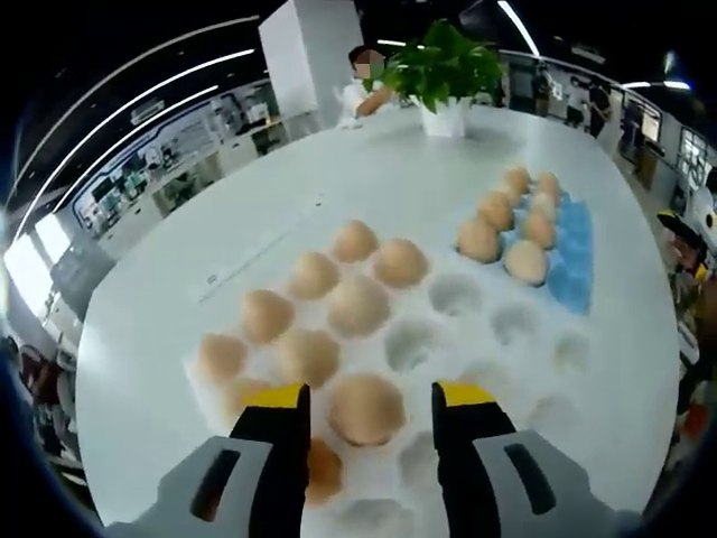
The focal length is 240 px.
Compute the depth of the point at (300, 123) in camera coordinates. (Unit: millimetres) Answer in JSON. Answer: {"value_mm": 2724}
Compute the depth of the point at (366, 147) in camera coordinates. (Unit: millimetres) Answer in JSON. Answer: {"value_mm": 572}
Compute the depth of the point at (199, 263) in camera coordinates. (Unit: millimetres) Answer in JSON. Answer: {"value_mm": 322}
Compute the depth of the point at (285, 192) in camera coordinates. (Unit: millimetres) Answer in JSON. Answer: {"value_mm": 444}
